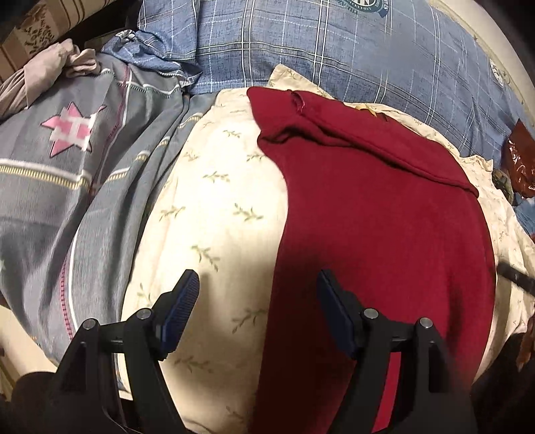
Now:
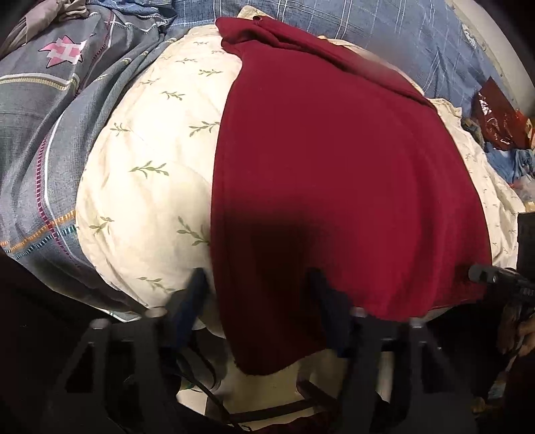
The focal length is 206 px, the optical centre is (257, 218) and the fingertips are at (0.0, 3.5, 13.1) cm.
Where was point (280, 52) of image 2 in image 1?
[327, 154]
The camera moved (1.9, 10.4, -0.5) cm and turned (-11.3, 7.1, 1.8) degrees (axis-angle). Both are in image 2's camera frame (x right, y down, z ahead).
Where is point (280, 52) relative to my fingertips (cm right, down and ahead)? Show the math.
Same point in image 1: (327, 154)
Lens distortion: too large to triangulate
Depth by eye ≈ 19.1 cm
Right of the camera ≈ 2.7 cm
Down from the camera ≈ -20.3 cm
From the fingertips = (right, down, depth) - fingertips = (2.7, -20.3, 19.1) - (0.0, 3.5, 13.1) = (2.7, -23.8, 6.0) cm
Is that point where the fingertips would close? no
